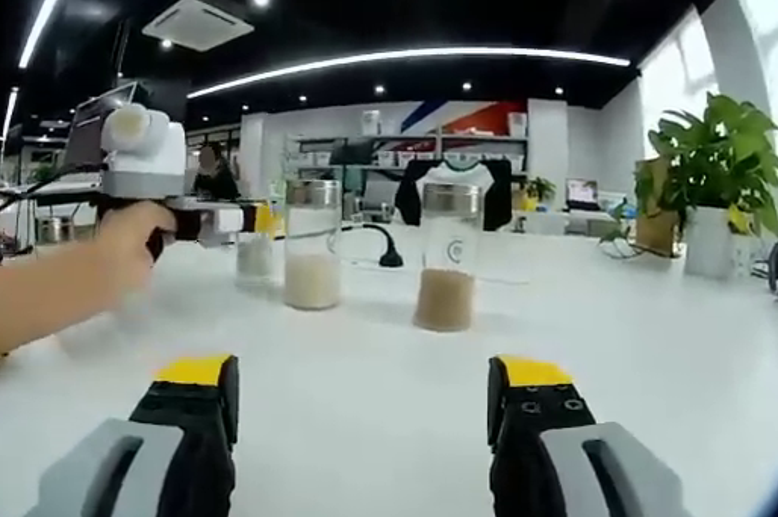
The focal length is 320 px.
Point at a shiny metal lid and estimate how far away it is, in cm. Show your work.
Position in the image: (308, 194)
Edge pixels: (286, 194), (339, 194)
Size in the image = 339 - 286 = 53 px
Real size ≈ 4.9 cm
Depth = focal length × real size / size in the image = 320 × 4.9 / 53 = 29.6 cm
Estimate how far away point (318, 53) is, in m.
4.03
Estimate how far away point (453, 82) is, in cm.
480.1
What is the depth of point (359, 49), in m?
3.94
